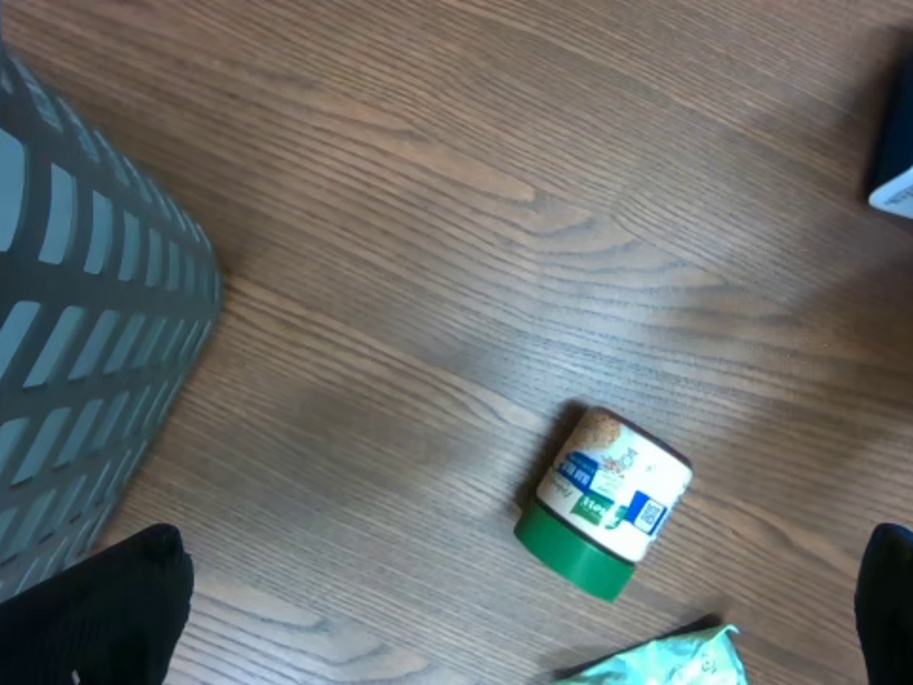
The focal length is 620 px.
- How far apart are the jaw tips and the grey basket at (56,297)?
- around 13.8 centimetres
